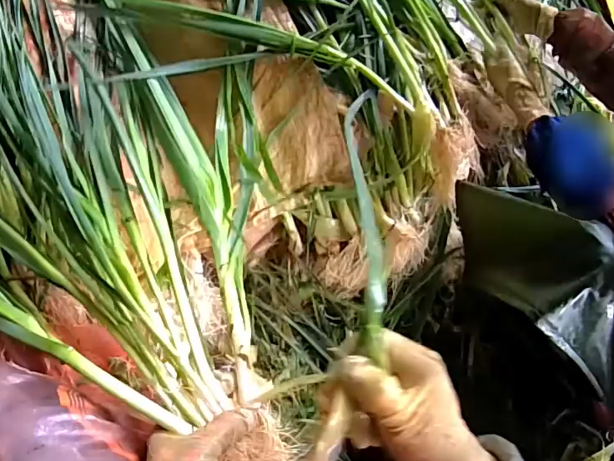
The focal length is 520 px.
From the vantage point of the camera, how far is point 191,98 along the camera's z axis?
2.124 feet

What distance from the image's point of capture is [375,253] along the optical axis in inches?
13.74

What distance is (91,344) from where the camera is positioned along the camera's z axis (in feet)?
1.801

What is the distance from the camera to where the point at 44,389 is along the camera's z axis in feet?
1.144

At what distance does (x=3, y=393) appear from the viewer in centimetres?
32.7

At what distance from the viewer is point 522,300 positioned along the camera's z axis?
1.737ft

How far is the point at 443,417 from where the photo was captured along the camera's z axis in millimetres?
302

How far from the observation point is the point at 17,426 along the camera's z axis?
1.027 ft

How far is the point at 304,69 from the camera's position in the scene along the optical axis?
62.4cm

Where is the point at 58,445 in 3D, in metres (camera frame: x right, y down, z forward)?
(-0.180, 0.158, 0.323)

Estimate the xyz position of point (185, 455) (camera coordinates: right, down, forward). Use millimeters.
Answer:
(-82, 158, 330)
